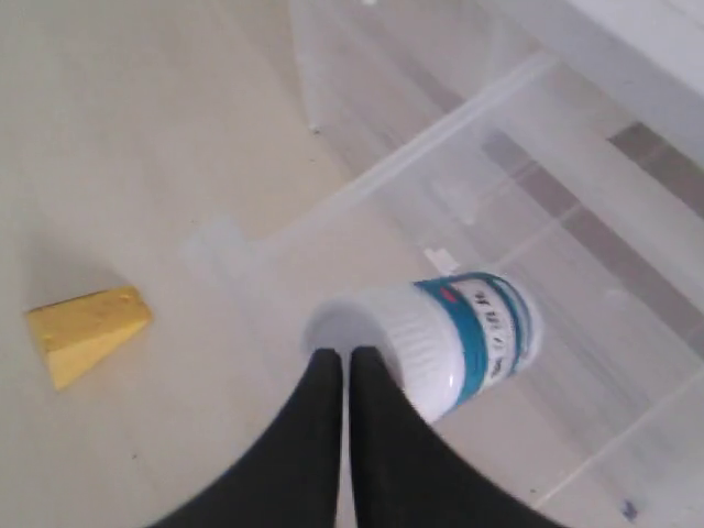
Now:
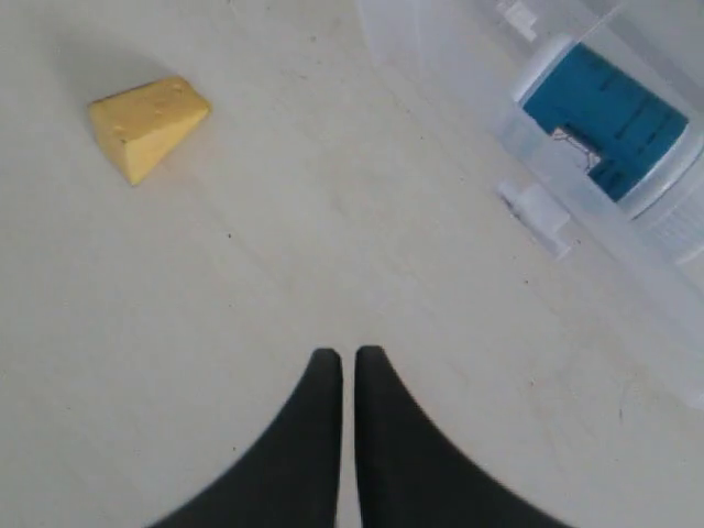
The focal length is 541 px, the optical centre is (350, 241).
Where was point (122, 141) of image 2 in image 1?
[46, 350]
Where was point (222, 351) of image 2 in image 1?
out of view
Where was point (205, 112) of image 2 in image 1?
[144, 323]
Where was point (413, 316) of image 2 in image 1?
out of view
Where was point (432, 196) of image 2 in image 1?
hidden
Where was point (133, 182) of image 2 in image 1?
[57, 388]
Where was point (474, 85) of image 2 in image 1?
hidden
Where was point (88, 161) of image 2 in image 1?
[23, 362]
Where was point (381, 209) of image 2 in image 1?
hidden
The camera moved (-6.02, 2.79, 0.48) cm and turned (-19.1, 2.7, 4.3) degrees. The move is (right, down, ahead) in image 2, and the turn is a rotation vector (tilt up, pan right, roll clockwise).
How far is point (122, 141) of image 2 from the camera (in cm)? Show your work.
In image 1: (46, 350)
Lens distortion: small
Without the rotation = (46, 350) rotated by (19.1, -2.7, -4.3) degrees = (20, 192)
Disparity in x = 20 - 122 = -102 px
Pixels from centre = 20 - 350 = -330 px
Depth = (focal length * move right - pixels from centre * move ahead) / disparity = (541 * (-6.02) - (-330) * 0.48) / (-102) = (-3256.82 - (-158.4)) / (-102) = -3098.42 / (-102) = 30.4 cm
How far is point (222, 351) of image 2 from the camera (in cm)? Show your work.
In image 1: out of view, so can't triangulate
Estimated depth ~ 32.7 cm
